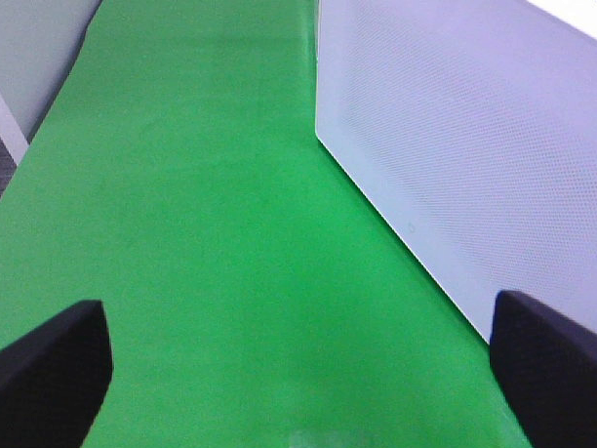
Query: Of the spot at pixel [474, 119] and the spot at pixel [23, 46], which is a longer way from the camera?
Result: The spot at pixel [23, 46].
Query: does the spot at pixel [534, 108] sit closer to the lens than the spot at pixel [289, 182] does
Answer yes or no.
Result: Yes.
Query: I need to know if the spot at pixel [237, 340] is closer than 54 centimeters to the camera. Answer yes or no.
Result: Yes.
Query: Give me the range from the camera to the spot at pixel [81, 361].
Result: 10.7 centimeters.
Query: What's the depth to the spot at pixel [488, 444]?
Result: 34.1 centimeters.
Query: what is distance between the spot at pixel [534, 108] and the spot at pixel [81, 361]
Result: 24.9 centimeters.
